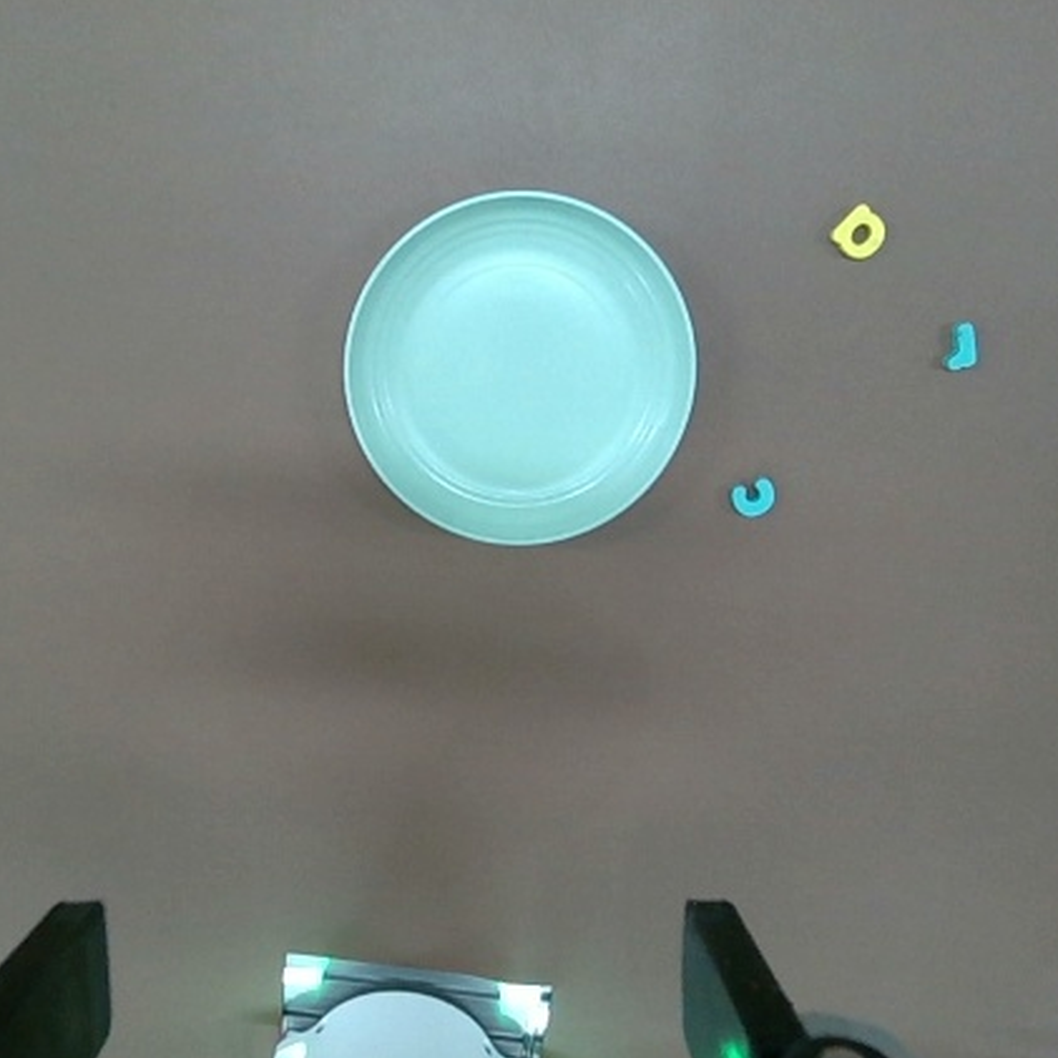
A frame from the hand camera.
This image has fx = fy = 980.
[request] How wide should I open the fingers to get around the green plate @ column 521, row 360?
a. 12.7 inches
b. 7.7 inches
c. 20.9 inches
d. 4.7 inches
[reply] b.
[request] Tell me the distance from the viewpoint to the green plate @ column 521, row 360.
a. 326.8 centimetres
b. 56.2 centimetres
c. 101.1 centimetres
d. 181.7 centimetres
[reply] b.
